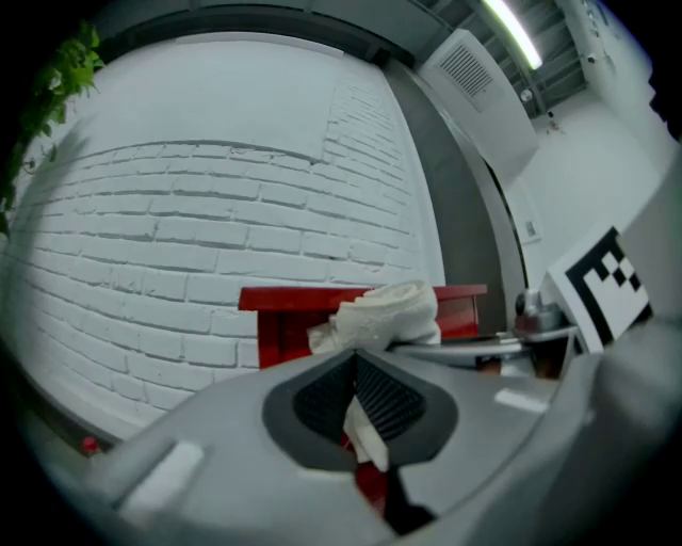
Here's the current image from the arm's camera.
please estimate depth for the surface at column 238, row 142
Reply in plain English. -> It's roughly 344 mm from the lens.
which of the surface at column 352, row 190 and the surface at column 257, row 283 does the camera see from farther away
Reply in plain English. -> The surface at column 352, row 190 is further away.
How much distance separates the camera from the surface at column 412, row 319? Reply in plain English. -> Around 113 mm.
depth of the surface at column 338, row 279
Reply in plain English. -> The surface at column 338, row 279 sits about 398 mm away.
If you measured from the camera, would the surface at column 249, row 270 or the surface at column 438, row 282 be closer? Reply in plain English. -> The surface at column 249, row 270 is closer.
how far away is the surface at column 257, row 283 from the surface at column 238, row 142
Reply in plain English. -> It comes to 425 mm.
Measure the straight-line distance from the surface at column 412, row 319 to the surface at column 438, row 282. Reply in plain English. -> About 493 mm, straight-line.
